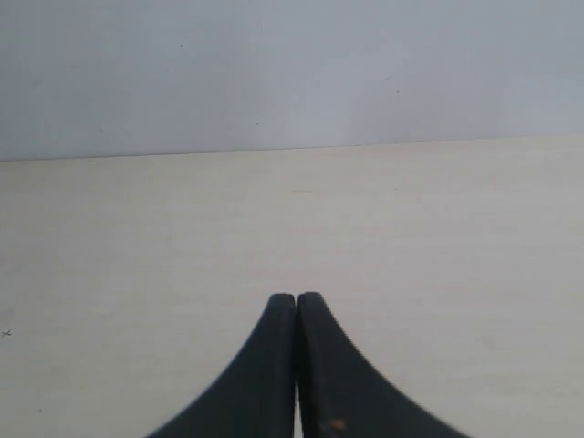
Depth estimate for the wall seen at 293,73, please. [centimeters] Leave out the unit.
62.1

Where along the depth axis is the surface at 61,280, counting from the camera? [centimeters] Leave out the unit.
42.6

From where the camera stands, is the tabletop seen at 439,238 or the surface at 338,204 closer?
tabletop seen at 439,238

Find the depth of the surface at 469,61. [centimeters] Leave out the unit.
60.5

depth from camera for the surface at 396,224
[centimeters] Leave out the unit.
47.4

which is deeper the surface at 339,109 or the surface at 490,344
surface at 339,109

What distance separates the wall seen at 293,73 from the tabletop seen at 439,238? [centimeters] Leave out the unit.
31.1

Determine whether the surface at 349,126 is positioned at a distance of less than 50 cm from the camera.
no

